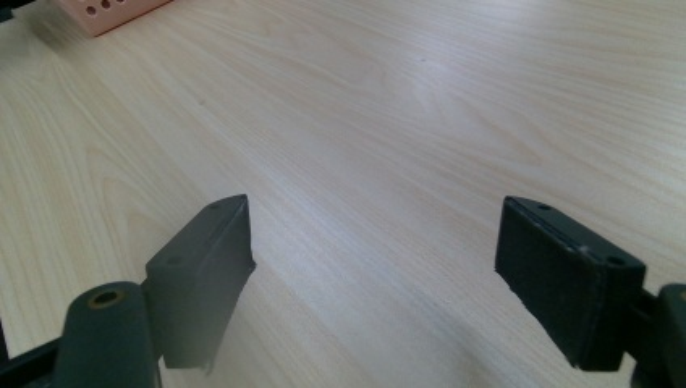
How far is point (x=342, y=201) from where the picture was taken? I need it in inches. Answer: 7 inches
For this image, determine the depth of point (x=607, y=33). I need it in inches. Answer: 9 inches
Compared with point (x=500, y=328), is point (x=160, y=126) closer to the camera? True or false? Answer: False
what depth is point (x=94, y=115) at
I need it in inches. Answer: 11 inches
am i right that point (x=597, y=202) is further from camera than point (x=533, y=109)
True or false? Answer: False
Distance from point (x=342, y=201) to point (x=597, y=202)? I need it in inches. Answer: 5 inches
